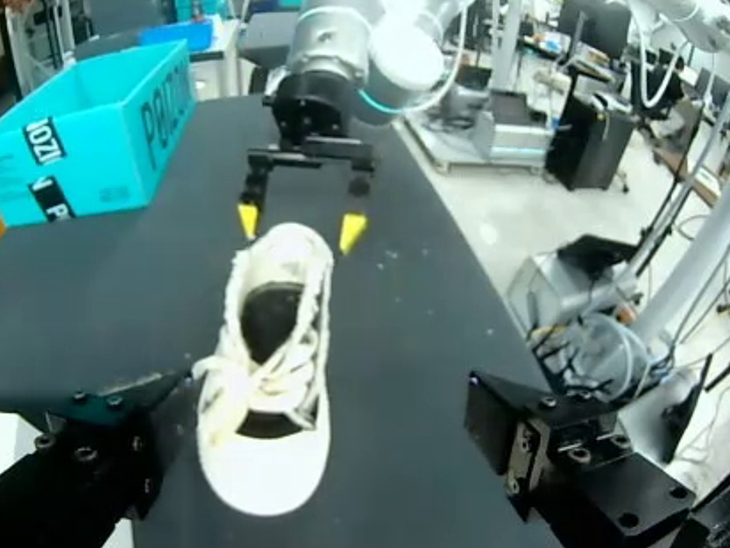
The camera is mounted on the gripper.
Question: I need the actual distance from pixel (178,353) to the shoe at (268,380), not the on-screen one. Answer in centimeters. Number only.
Answer: 13.4

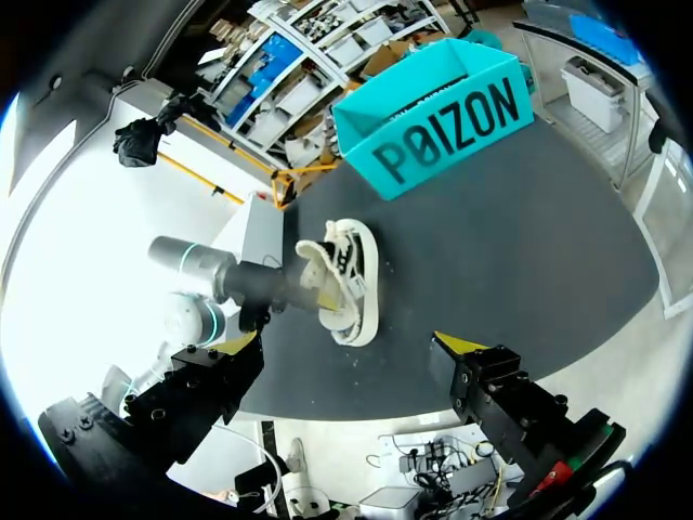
Question: I need the actual distance from the shoebox at (444,119) to pixel (277,78), not the on-screen one. Answer in centimeters. Number only.
Answer: 205.6

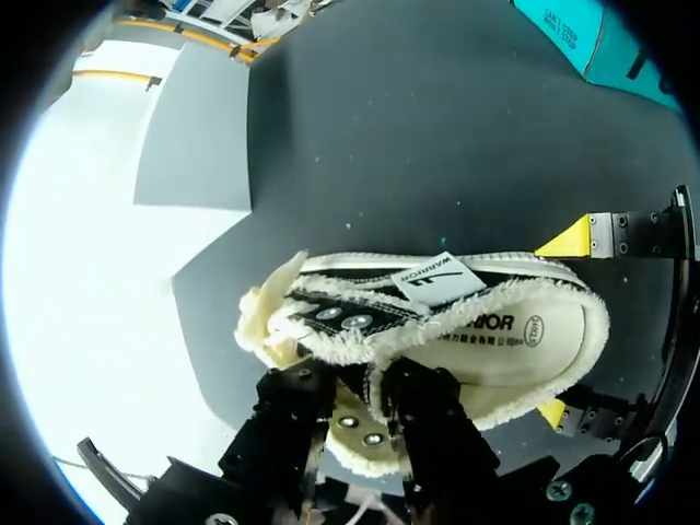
Question: I need the actual distance from pixel (263,254) to pixel (273,406), not the on-screen one. Answer in centimeters. Number only.
Answer: 19.8

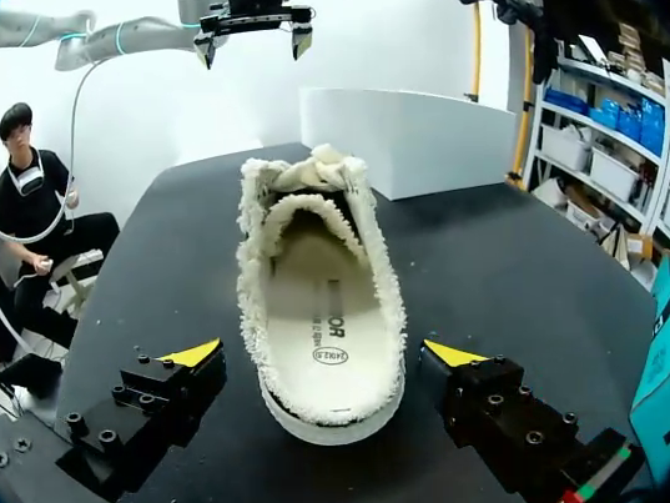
Question: I need the actual distance from pixel (409,263) to pixel (328,126), not the on-screen one. Answer in centimeters. Number only.
Answer: 33.1

